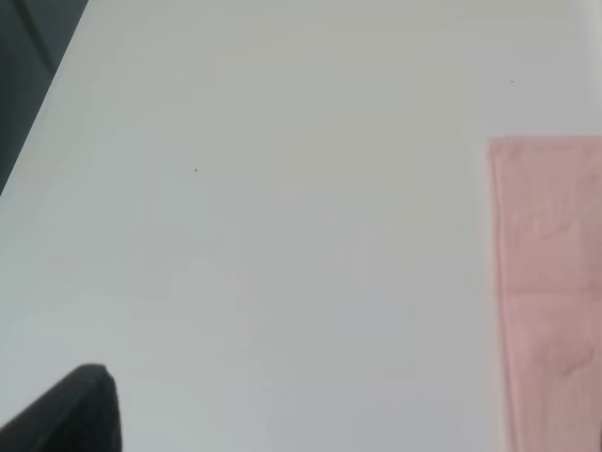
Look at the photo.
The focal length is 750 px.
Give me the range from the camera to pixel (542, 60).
It's roughly 47.0cm from the lens.
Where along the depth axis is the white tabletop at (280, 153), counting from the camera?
About 44.4cm.
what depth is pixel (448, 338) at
Depth: 36.0cm.
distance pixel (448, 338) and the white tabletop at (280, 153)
The distance is about 15.3cm.
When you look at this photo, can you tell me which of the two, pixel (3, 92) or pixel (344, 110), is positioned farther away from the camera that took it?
Pixel (3, 92).
